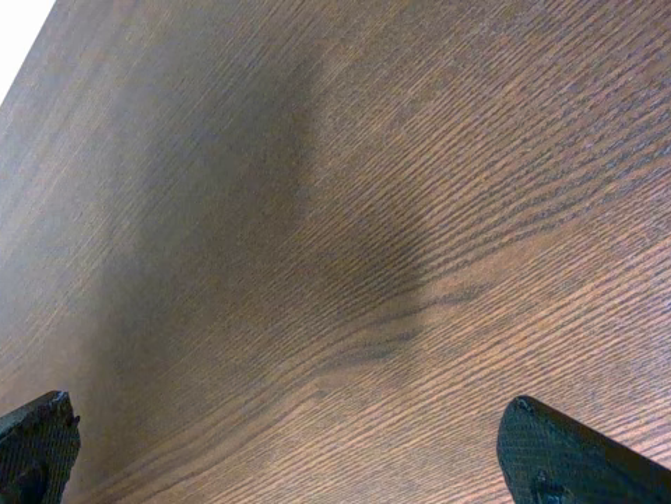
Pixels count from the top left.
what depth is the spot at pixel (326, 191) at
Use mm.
246mm
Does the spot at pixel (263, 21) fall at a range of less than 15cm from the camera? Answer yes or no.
No
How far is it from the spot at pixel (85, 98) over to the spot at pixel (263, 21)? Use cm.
18.9cm
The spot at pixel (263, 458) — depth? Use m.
0.260m
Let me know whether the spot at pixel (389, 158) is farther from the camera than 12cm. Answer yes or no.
Yes
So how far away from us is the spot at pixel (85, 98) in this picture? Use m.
0.360m
